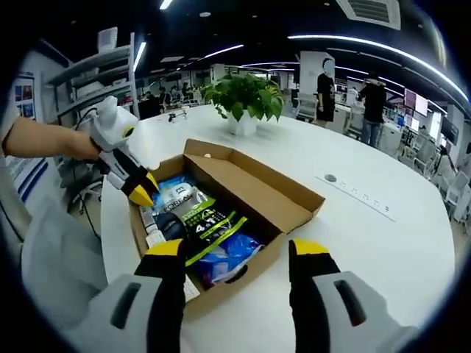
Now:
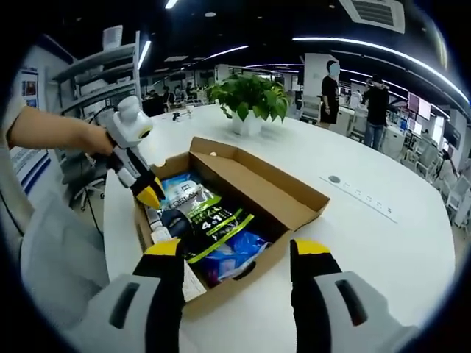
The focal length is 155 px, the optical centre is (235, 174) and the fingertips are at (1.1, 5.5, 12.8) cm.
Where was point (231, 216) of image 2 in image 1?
[224, 219]
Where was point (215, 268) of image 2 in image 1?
[209, 270]
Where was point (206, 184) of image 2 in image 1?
[200, 187]
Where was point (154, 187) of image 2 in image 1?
[147, 188]
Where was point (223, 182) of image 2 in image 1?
[216, 185]
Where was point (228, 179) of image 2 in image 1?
[221, 182]
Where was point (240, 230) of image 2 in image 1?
[233, 233]
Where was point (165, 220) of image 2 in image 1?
[161, 223]
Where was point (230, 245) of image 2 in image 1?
[224, 248]
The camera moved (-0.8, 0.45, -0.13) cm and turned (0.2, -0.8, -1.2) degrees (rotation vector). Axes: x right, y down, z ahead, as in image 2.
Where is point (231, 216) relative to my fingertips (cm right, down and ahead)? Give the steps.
Same point in image 1: (224, 219)
Lens distortion: small
Without the rotation = (224, 219) rotated by (-0.2, 0.8, 1.2) degrees = (225, 219)
Disparity in x = 225 − 231 = -6 px, too small to triangulate
Depth by eye ≈ 23.1 cm
Right of the camera ≈ -0.7 cm
Down from the camera ≈ 6.5 cm
Offset = (right, down, depth) − fingertips = (-0.7, 6.5, 23.1) − (1.1, 5.5, 12.8) = (-1.8, 1.0, 10.3) cm
Would the fingertips close on that exact spot? no
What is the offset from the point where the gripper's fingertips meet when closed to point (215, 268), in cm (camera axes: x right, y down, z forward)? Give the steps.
Same point in image 1: (209, 270)
Lens distortion: too large to triangulate
Depth by eye ≈ 16.3 cm
Right of the camera ≈ -2.5 cm
Down from the camera ≈ 11.5 cm
Offset = (right, down, depth) − fingertips = (-2.5, 11.5, 16.3) − (1.1, 5.5, 12.8) = (-3.6, 6.0, 3.5) cm
Would the fingertips close on that exact spot? no
